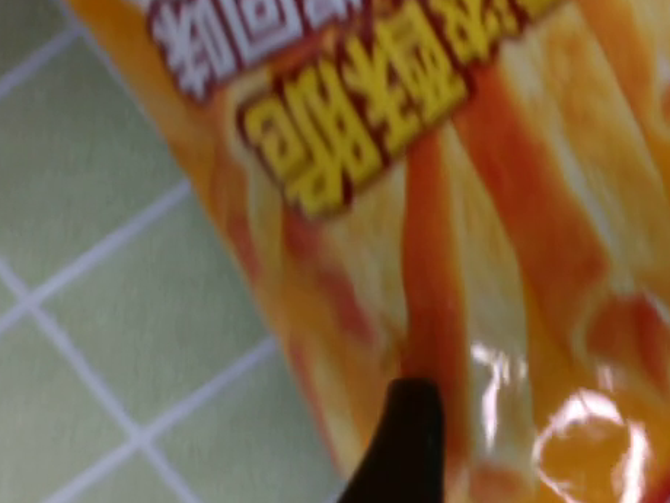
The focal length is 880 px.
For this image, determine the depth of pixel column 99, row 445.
about 20.9 centimetres
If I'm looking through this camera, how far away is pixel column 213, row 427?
about 20.7 centimetres
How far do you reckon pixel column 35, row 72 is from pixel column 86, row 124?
about 1.5 centimetres
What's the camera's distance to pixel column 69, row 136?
about 19.6 centimetres
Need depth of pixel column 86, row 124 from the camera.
about 19.5 centimetres
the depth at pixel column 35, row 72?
about 19.4 centimetres
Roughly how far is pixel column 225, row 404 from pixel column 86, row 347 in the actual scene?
about 3.4 centimetres
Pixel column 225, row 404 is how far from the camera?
about 20.6 centimetres
